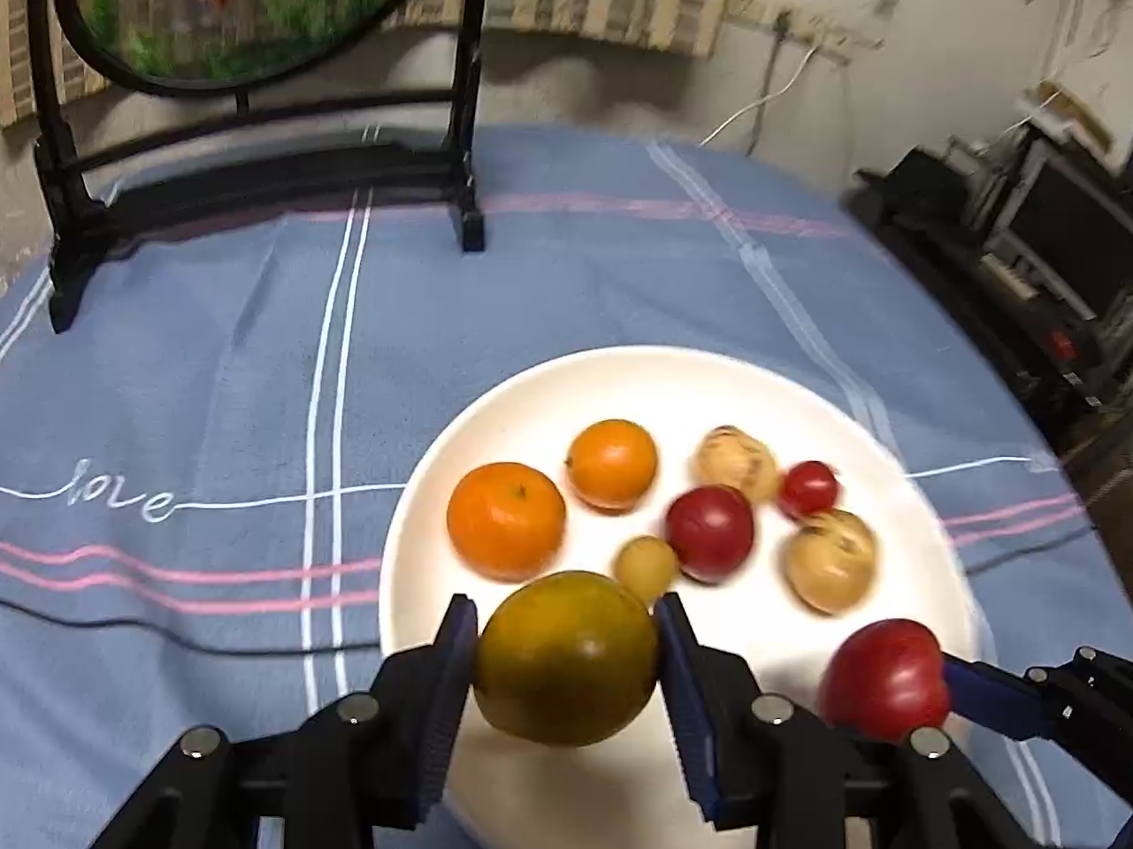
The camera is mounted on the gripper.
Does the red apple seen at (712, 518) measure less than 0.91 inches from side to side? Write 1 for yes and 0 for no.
0
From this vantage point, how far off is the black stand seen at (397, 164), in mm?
It's about 360 millimetres away.
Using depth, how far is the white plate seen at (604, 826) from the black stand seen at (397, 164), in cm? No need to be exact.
They're about 43 centimetres apart.
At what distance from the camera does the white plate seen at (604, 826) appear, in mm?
Estimated at 153 millimetres.
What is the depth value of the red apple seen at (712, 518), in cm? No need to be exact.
Depth: 20 centimetres.
